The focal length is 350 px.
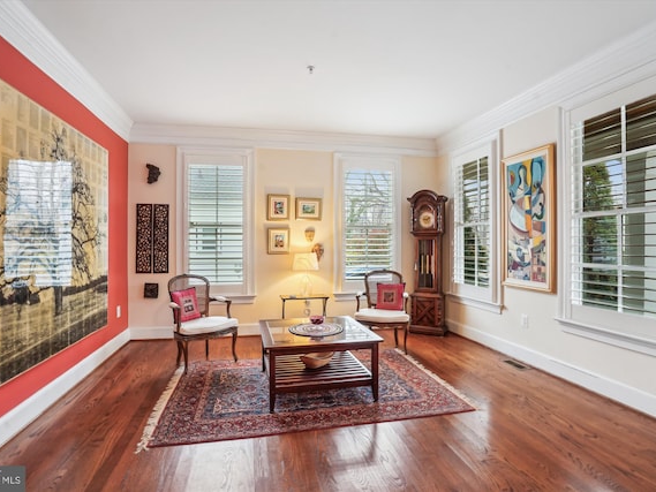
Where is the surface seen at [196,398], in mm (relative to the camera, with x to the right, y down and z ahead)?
(-1065, 1231, 2798)

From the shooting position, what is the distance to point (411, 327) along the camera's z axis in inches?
192

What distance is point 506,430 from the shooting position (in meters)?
2.38

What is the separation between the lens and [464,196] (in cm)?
471

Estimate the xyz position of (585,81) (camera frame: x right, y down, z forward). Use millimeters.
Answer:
(2208, -1418, 3112)

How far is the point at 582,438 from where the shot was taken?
90.4 inches

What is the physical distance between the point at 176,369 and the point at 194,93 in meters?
2.78

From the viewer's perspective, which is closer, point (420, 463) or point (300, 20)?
point (420, 463)

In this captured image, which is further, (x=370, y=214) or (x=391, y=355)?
(x=370, y=214)

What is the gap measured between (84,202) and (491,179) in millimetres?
4295

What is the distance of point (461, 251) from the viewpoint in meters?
4.74

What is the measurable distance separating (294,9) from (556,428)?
3.26 m

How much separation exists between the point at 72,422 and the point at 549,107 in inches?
189

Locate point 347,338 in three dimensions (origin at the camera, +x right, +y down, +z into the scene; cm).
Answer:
(16, 75, 287)

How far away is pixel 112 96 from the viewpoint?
140 inches

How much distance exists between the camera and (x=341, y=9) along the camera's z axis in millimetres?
2281

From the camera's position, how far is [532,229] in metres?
3.63

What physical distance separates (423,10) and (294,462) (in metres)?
2.91

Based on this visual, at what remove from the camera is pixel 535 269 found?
3.59 meters

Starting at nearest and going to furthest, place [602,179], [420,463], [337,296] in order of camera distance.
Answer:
1. [420,463]
2. [602,179]
3. [337,296]

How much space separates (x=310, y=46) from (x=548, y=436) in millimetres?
3180

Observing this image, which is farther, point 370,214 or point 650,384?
point 370,214

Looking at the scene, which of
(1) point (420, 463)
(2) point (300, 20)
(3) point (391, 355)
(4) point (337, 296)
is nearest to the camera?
(1) point (420, 463)
